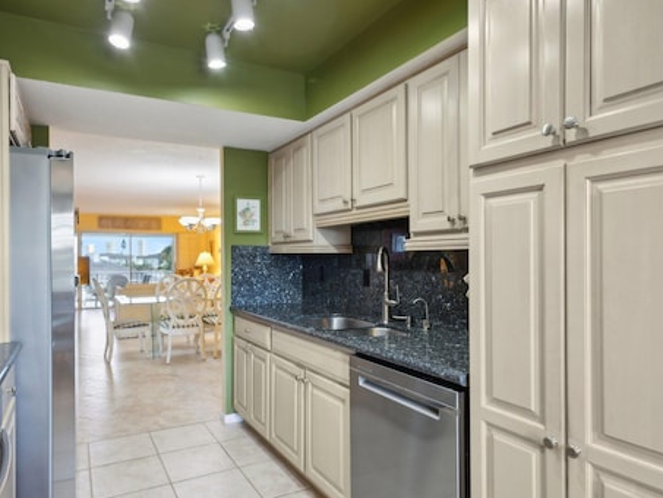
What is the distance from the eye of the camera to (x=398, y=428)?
5.54 feet

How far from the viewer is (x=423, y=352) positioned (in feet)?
5.68

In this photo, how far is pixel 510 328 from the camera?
1328 mm

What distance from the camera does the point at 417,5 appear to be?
200 cm

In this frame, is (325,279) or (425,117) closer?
(425,117)

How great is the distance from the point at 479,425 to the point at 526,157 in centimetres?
82

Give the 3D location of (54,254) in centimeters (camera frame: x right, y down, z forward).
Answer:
(-129, 2, 191)

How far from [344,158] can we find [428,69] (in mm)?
722

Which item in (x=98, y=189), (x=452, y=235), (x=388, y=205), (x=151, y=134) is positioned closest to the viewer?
(x=452, y=235)

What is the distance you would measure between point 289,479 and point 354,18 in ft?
8.36

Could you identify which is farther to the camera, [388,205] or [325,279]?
[325,279]

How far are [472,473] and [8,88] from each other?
2356mm

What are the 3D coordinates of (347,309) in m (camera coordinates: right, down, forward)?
(0.10, 0.43, 3.13)

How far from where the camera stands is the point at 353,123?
2.56m

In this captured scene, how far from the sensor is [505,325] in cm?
134

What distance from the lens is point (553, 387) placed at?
121 cm

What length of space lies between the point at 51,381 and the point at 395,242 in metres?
1.97

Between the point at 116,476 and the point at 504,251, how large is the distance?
2498 mm

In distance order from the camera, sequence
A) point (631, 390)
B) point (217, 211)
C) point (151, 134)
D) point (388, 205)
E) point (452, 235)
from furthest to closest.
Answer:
point (217, 211)
point (151, 134)
point (388, 205)
point (452, 235)
point (631, 390)

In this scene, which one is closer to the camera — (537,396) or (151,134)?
(537,396)

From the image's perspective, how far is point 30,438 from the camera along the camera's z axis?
187 centimetres

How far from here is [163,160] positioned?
196 inches

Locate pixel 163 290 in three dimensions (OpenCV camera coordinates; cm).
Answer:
(-223, 55, 555)
